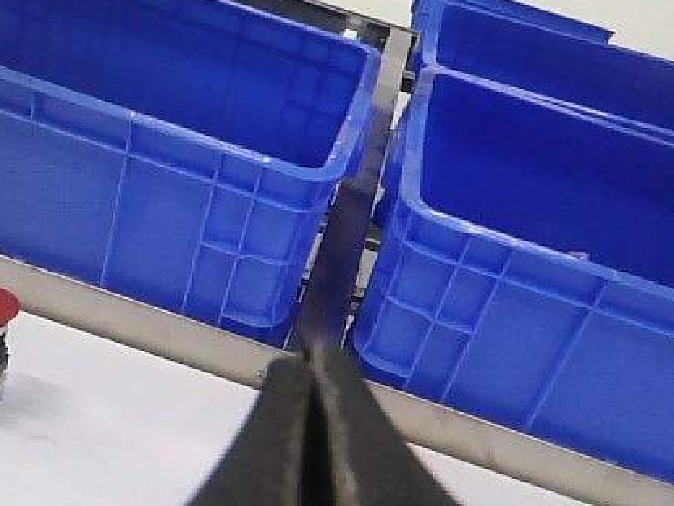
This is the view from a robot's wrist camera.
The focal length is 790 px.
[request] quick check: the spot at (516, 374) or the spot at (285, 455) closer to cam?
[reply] Of the spot at (516, 374) and the spot at (285, 455), the lower depth value goes to the spot at (285, 455).
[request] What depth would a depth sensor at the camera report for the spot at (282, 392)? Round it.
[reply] Relative to the camera, the spot at (282, 392) sits at a depth of 10 centimetres.
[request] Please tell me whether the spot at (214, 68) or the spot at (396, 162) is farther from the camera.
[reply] Between the spot at (214, 68) and the spot at (396, 162), the more distant from the lens is the spot at (214, 68).
